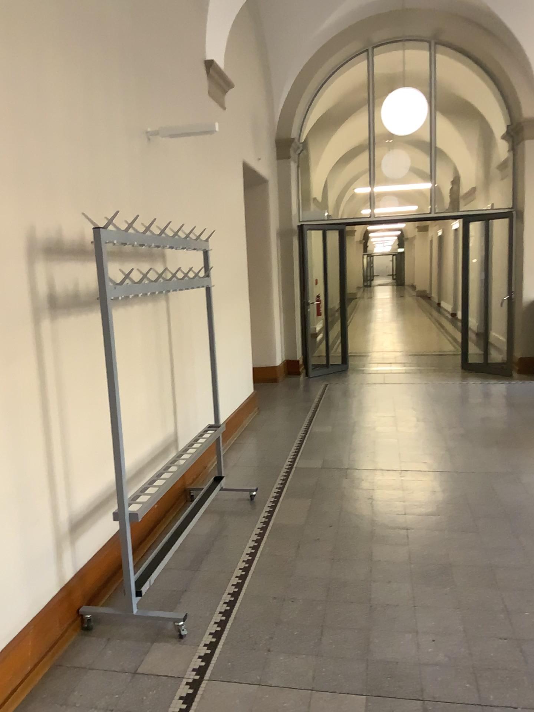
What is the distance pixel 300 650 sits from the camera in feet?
7.90

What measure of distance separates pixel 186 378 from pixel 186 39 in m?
2.54

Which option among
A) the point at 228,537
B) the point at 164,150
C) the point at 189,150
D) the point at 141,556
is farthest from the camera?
the point at 189,150

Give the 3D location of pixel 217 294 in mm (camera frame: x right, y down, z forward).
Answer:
(-413, -451, 4992)

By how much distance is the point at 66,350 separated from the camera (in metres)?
2.68

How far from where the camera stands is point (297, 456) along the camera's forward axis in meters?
4.77

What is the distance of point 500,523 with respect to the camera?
11.3ft

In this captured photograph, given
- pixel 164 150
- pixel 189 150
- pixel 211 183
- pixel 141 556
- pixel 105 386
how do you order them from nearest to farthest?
pixel 105 386, pixel 141 556, pixel 164 150, pixel 189 150, pixel 211 183

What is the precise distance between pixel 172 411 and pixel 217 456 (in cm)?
82

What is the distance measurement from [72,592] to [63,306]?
128 cm

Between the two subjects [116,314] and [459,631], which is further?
[116,314]

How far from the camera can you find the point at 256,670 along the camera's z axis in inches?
91.0

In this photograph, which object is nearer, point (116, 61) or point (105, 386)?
point (105, 386)

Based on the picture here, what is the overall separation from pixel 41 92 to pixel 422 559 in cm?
287

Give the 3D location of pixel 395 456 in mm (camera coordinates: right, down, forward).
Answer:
(1022, 855, 4672)

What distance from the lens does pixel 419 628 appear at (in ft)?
8.24

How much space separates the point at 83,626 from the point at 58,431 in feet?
2.86

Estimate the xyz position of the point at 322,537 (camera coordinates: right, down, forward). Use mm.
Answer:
(328, 1089, 3408)

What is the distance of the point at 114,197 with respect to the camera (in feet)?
10.3

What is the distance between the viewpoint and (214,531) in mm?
3543

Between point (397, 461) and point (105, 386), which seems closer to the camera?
point (105, 386)

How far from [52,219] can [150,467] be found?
1.66 m

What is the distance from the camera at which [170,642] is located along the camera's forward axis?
2.50 m
